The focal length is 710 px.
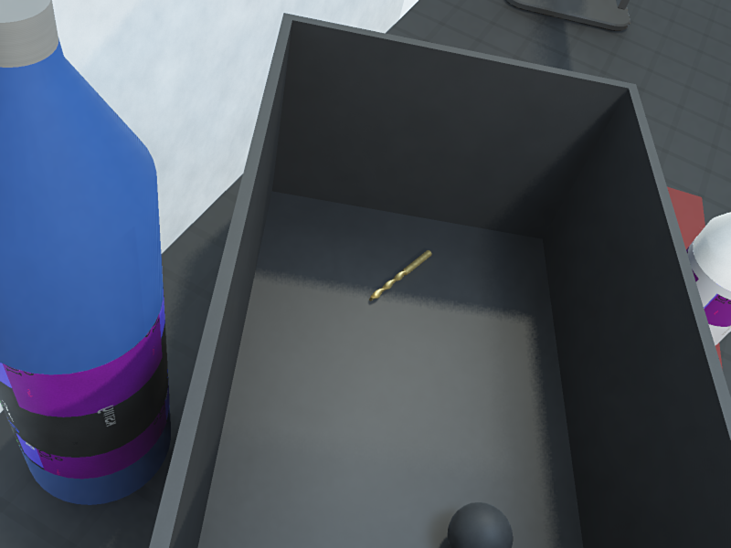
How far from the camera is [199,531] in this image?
41.5 cm

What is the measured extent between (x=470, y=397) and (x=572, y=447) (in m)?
0.08

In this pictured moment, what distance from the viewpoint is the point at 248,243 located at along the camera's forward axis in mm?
426

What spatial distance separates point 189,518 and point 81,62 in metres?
0.46

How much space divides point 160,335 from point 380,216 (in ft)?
0.99

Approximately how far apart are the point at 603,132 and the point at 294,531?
1.204ft

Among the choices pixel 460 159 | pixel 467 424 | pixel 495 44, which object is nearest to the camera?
pixel 467 424

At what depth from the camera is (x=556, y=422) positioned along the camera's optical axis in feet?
1.72

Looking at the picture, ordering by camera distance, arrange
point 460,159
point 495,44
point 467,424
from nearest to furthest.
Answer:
point 467,424
point 460,159
point 495,44

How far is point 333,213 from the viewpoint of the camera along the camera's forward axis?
24.20 inches

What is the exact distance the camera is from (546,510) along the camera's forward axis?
480mm

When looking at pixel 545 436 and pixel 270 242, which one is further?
pixel 270 242

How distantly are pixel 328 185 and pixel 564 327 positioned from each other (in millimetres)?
227

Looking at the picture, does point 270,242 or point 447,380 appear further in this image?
point 270,242

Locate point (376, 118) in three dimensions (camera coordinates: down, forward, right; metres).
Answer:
(-0.121, 0.550, 0.008)

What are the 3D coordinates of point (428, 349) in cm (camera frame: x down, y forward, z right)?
(5.8, 54.4, 4.8)

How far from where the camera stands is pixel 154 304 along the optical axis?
1.082ft

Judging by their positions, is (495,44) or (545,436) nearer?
(545,436)

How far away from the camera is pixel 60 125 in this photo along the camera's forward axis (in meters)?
0.24

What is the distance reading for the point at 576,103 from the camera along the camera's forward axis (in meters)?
0.53

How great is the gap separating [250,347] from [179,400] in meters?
0.06

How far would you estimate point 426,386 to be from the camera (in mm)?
523

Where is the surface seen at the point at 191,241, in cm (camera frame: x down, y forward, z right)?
(-2.6, 57.2, -14.0)
